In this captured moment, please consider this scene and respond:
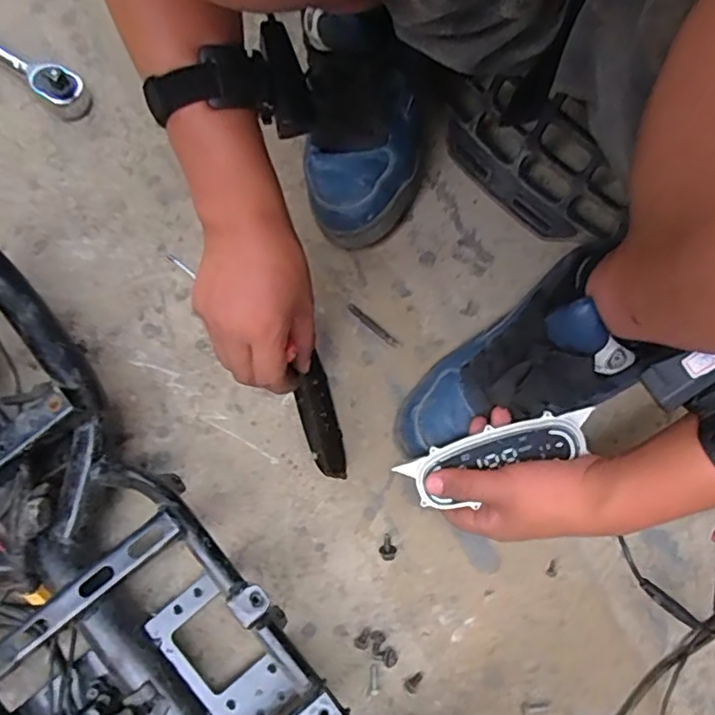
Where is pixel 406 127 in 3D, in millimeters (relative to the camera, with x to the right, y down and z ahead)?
(44, -193, 528)

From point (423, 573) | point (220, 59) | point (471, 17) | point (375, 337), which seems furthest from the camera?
point (375, 337)

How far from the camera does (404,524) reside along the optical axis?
1.675 feet

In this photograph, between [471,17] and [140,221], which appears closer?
[471,17]

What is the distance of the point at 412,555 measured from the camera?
504 millimetres

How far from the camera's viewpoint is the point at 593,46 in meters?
0.35

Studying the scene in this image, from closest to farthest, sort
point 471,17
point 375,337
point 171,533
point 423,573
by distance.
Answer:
point 471,17 → point 171,533 → point 423,573 → point 375,337

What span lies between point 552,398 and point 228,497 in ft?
0.94

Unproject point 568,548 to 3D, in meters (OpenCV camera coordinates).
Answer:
(0.181, 0.164, 0.494)

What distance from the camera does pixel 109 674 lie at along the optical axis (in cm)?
46.2

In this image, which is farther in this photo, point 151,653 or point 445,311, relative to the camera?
point 445,311

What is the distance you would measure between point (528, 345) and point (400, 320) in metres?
0.15

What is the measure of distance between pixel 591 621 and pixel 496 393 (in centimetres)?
23.1

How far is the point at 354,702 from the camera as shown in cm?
48.1

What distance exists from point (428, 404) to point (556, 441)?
10.6 centimetres

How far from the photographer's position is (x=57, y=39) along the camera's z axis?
0.65 m

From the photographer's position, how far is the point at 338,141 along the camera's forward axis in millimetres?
530

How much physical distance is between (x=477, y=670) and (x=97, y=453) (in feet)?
1.18

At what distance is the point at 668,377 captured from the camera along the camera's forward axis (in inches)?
13.94

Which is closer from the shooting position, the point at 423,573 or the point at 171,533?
the point at 171,533

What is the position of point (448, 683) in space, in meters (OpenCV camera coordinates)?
(0.076, 0.273, 0.479)

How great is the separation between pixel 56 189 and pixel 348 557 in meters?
0.44

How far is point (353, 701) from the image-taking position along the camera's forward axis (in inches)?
18.94
